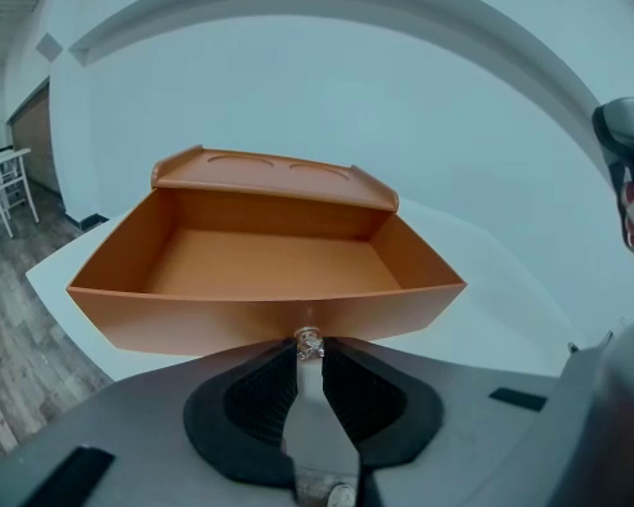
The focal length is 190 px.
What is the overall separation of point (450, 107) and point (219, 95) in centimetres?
80.3

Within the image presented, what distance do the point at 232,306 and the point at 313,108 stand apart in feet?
2.217

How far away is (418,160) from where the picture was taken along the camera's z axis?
590 millimetres

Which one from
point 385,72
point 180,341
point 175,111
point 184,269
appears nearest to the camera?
point 180,341

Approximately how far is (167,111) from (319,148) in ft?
2.142

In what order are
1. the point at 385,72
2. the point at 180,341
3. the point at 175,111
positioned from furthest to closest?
the point at 175,111, the point at 385,72, the point at 180,341

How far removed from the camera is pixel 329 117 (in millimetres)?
556

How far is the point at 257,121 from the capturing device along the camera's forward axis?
0.579m

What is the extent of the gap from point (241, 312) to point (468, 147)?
2.680 feet

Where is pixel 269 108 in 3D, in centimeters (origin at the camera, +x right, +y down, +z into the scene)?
(-15.9, -49.4, 55.2)

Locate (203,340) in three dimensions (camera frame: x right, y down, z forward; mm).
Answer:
(-71, 56, 107)

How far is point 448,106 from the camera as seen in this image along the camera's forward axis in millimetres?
473

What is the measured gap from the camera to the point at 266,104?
54.5 centimetres

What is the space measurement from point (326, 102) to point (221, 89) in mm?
381

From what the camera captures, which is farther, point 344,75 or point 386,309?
point 344,75

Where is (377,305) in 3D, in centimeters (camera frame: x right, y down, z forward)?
(3.9, 3.4, 12.1)

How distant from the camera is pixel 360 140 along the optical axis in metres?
0.587

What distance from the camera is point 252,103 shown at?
54.3cm

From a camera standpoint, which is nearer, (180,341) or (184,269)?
(180,341)

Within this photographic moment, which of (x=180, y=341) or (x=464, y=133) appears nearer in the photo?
(x=180, y=341)

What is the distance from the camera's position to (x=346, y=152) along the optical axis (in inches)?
24.19

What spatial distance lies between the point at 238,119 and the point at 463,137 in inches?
31.25

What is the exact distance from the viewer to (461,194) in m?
0.619
